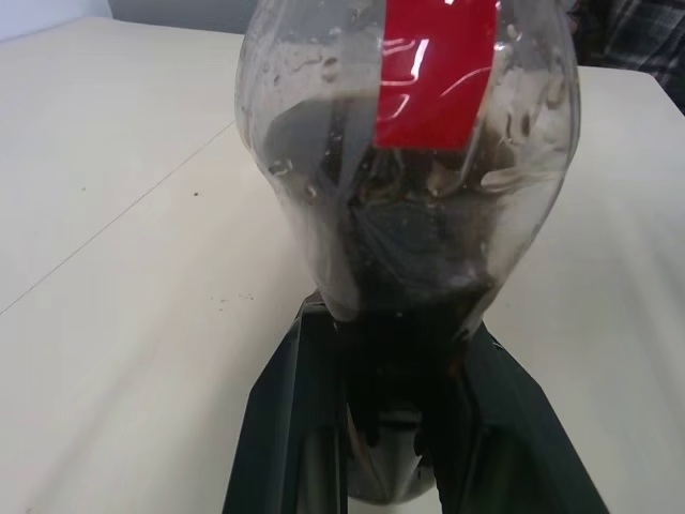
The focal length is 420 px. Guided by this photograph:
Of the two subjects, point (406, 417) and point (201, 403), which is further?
point (201, 403)

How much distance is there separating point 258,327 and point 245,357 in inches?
0.67

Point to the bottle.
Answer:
(413, 172)

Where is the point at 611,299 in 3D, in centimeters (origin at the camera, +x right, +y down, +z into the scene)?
(13.8, 1.9, 21.4)

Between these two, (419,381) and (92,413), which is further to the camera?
(92,413)

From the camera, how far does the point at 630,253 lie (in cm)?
24.3

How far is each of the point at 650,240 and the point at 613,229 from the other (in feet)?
0.067

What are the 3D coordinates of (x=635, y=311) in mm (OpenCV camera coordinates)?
(147, 24, 209)

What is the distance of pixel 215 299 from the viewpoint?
0.207 meters

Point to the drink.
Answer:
(413,267)

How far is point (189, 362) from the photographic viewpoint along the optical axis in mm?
179

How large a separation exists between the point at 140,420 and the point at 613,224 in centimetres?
28.2

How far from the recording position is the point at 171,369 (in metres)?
0.176

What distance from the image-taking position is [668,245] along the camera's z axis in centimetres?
25.0

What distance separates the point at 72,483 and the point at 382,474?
0.123 meters

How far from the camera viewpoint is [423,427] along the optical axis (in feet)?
0.234

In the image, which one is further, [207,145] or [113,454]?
[207,145]

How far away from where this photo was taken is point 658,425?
16.3 cm

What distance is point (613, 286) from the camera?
0.726 feet
